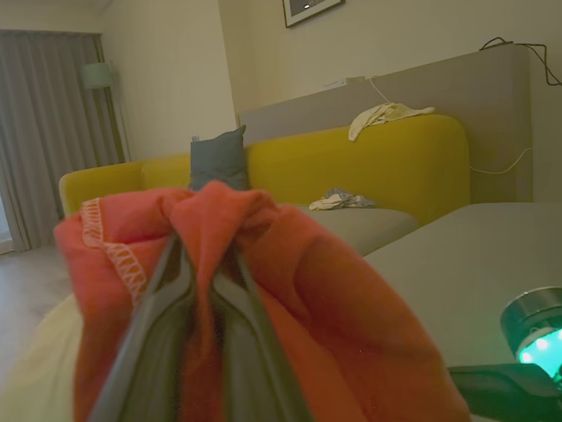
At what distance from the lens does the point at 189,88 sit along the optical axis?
2.819 m

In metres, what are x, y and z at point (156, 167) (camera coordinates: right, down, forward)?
(-0.989, -0.343, 2.790)

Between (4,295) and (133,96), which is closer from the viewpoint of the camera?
(4,295)

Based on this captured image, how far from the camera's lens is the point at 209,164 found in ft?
6.834

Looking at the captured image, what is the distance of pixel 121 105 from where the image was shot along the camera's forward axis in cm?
369.3

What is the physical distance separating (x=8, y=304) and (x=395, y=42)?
2.532 metres

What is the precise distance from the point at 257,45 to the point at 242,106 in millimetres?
455

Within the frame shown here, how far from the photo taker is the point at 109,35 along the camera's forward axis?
3.537 metres

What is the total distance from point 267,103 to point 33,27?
2.436 meters

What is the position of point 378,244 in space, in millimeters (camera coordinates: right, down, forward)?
(289, 100, 1188)

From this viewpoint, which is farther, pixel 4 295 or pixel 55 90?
pixel 55 90

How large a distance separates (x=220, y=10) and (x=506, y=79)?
1796mm

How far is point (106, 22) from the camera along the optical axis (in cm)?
352.6

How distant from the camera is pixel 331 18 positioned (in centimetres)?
215.9

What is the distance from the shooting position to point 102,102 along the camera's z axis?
3.658m

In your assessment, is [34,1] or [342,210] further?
[34,1]

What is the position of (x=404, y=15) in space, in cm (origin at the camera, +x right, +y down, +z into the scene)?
(60.8, -97.8, 189.8)

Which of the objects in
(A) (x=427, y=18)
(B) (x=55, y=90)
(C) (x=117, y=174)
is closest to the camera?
(A) (x=427, y=18)

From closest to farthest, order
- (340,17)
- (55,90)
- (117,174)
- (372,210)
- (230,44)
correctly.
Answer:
(372,210)
(340,17)
(230,44)
(117,174)
(55,90)

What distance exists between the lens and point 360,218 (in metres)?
1.329

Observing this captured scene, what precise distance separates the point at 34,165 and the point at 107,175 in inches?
40.30

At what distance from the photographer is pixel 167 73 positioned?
9.814 ft

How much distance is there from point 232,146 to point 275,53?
88.5 cm
